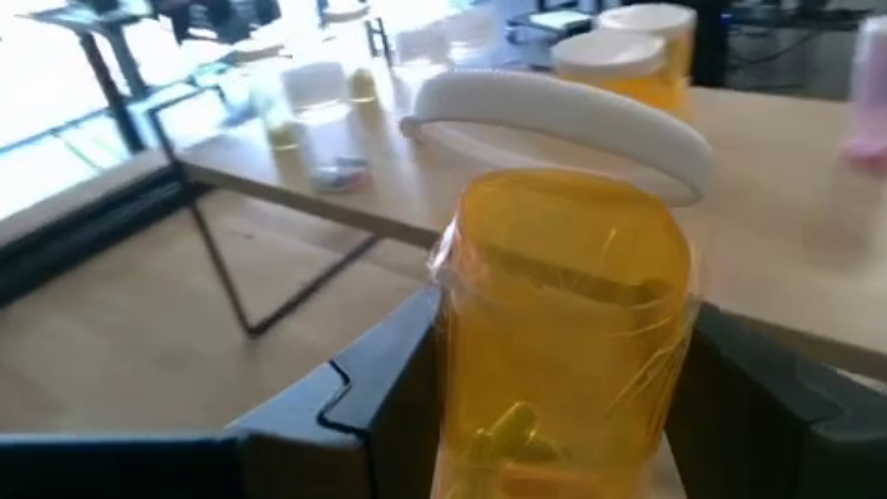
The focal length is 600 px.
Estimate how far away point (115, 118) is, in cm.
241.4
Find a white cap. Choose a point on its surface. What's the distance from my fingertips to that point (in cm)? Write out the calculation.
Where the fingertips would meet: at (553, 305), depth ≈ 10.9 cm
White cap: at (600, 56), depth ≈ 24.5 cm
Forward = object depth − fingertip depth = 24.5 − 10.9 = 13.6 cm
Right of the fingertips ≈ 3.3 cm
Down from the fingertips ≈ -7.9 cm
Total distance = √(forward² + right² + down²) = √(13.6² + 3.3² + (-7.9)²) = 16.1 cm
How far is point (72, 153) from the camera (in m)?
2.890
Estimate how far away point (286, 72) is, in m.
0.279
